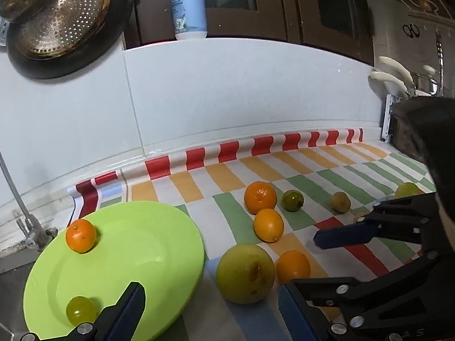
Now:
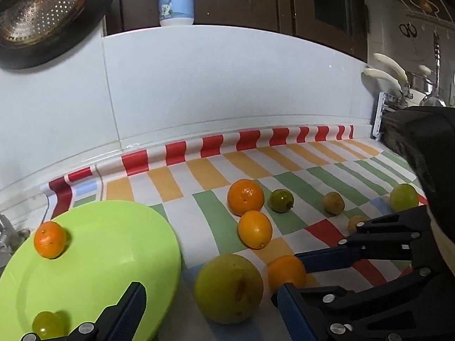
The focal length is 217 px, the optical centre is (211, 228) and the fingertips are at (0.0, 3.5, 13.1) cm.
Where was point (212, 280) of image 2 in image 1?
[230, 265]
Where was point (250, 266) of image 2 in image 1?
[265, 253]
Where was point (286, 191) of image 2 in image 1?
[296, 191]
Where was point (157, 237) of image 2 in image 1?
[181, 233]
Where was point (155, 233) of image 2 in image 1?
[180, 229]
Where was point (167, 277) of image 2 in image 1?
[191, 266]
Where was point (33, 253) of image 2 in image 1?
[64, 247]
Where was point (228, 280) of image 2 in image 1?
[244, 264]
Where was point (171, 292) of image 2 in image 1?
[195, 279]
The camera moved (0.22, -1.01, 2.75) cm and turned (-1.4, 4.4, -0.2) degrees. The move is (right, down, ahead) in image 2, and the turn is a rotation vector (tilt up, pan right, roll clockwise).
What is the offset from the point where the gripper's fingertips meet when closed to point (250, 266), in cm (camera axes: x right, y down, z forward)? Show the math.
Match in image 1: (265, 253)
Lens distortion: small
With the camera's turn undone = (265, 253) rotated by (1.4, -4.4, 0.2) degrees = (247, 247)
Shift in y = 247 - 266 = -19 px
Pixels from centre = 247 - 228 = 19 px
Depth = (focal length * move down - pixels from centre * move ahead) / shift = (217 * (-1.01) - 19 * 2.75) / (-19) = (-219.17 - 52.25) / (-19) = -271.42 / (-19) = 14.3 cm
Right of the camera = (x - centre x) * depth / focal length = (250 - 211) * 14.3 / 217 = 2.6 cm
Down from the camera = (y - centre y) * depth / focal length = (266 - 228) * 14.3 / 217 = 2.5 cm
From the fingertips = (right, down, depth) - fingertips = (2.6, 2.5, 14.3) - (0.0, 3.5, 13.1) = (2.6, -1.0, 1.2) cm
Between the fingers? maybe
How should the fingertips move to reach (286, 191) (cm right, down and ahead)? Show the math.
Match in image 1: (296, 191)
Lens distortion: small
With the camera's turn undone = (296, 191) rotated by (1.4, -4.4, 0.2) degrees = (278, 187)
Shift in x = 278 - 286 = -8 px, too small to triangulate
Depth ~ 23.7 cm
Right of the camera ~ 8.6 cm
Down from the camera ~ -4.3 cm
From the fingertips = (right, down, depth) - fingertips = (8.6, -4.3, 23.7) - (0.0, 3.5, 13.1) = (8.6, -7.8, 10.6) cm
Between the fingers? no
